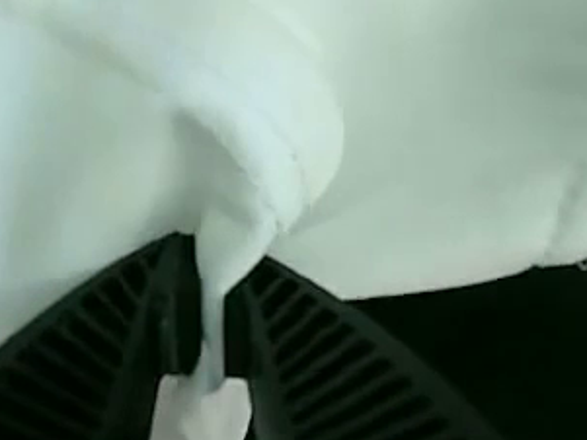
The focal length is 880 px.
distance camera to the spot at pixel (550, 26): 0.146 meters
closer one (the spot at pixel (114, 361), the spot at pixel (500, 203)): the spot at pixel (114, 361)
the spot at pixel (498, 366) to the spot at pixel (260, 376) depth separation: 0.064 meters
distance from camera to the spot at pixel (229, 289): 0.130 meters
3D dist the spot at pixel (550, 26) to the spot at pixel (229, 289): 0.069 meters
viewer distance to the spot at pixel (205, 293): 0.133 meters
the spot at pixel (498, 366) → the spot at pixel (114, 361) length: 0.087 meters
